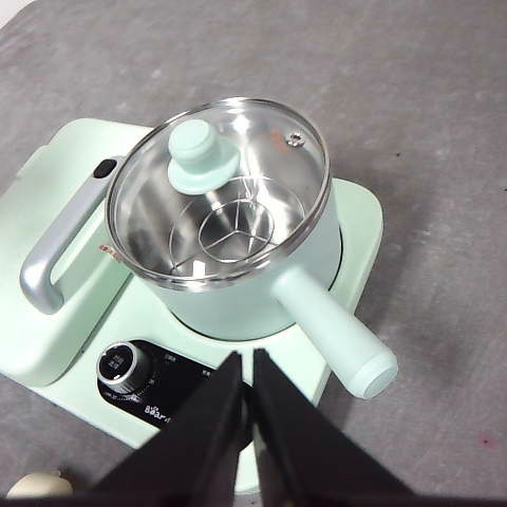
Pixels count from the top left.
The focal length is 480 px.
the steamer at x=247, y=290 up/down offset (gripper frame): 5 centimeters down.
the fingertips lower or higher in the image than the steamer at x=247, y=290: Lower.
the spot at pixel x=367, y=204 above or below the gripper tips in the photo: Above.
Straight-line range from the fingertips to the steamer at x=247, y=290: 16 centimeters.
